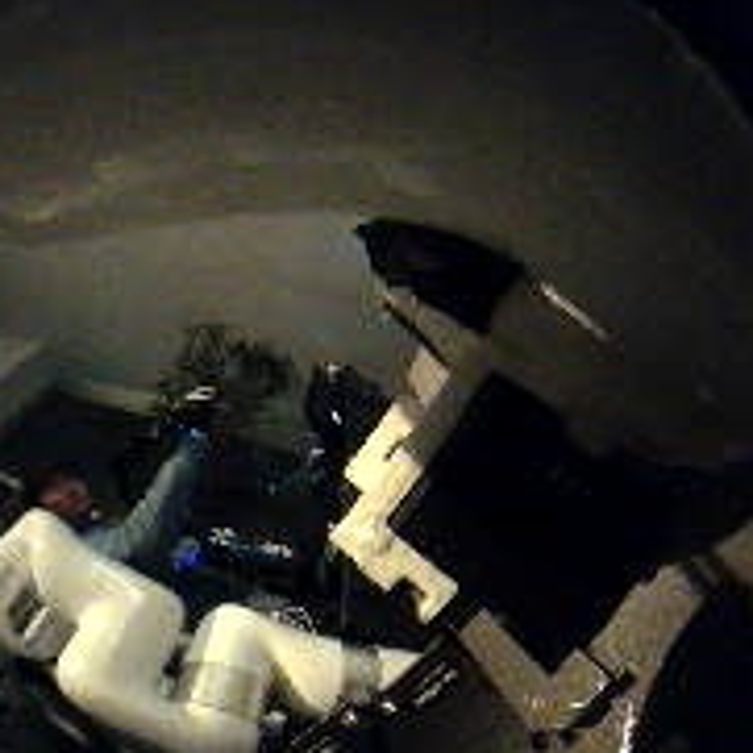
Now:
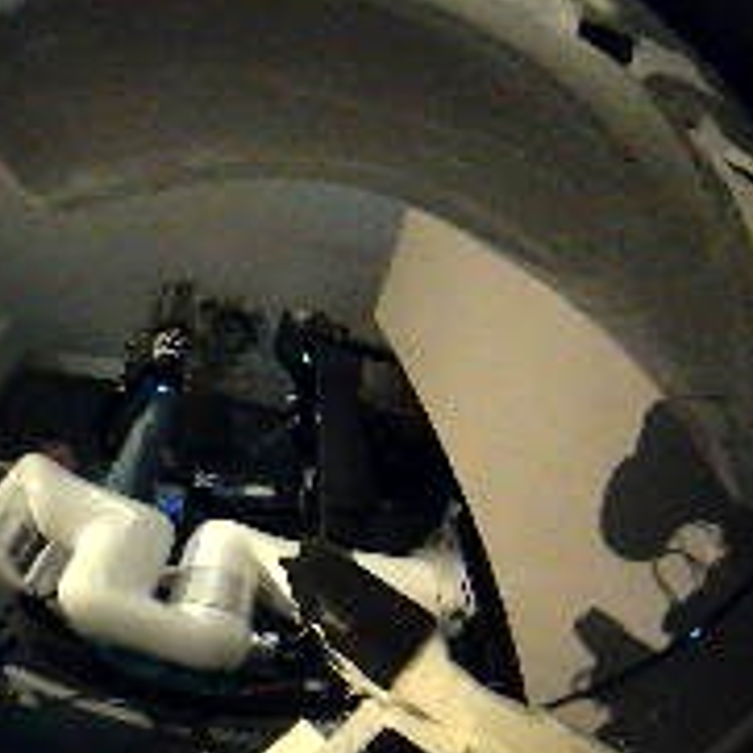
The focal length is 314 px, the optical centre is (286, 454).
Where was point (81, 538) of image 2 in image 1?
[83, 615]
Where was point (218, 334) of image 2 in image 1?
[247, 379]
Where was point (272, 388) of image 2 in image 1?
[298, 438]
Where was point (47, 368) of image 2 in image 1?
[78, 393]
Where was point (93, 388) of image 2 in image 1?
[121, 421]
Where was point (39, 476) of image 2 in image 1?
[44, 537]
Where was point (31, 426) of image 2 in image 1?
[54, 452]
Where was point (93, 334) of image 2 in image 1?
[126, 364]
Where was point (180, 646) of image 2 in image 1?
[183, 744]
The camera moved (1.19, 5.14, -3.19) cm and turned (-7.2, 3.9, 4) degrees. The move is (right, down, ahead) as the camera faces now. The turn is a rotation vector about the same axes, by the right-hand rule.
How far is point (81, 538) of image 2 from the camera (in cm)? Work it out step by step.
Same point in image 1: (83, 615)
Lens distortion: too large to triangulate
Depth ≈ 28.7 cm
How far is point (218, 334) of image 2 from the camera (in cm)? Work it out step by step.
Same point in image 1: (247, 379)
Lens distortion: small
Corrected for the turn = (247, 379) rotated by (7.2, -3.9, -4) degrees = (216, 338)
Shift in y = 338 - 334 = 4 px, too small to triangulate
Depth ≈ 219.7 cm
